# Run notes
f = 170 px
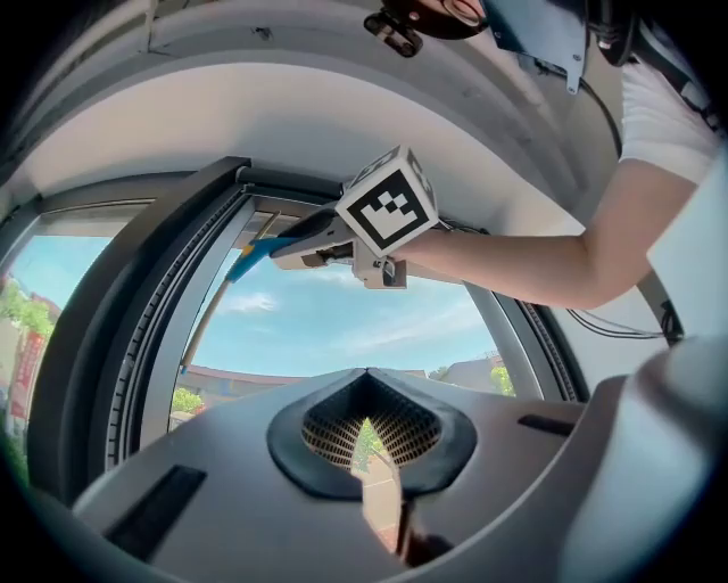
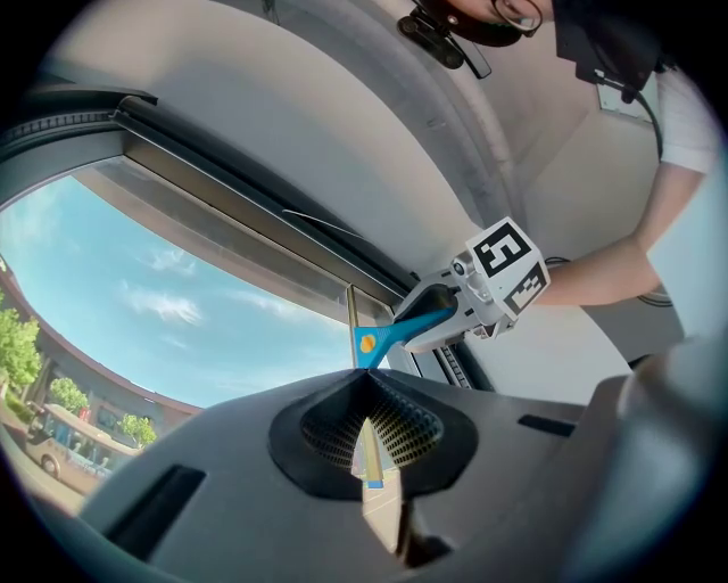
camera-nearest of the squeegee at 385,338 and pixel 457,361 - The squeegee at 385,338.
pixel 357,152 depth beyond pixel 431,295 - 76 millimeters.
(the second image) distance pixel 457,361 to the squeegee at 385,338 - 221 millimeters.
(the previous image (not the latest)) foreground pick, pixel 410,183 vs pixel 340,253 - Pixel 410,183.
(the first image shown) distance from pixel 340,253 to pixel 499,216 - 706 millimeters.
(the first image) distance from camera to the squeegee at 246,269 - 203 millimeters.
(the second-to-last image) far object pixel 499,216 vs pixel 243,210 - Pixel 499,216.
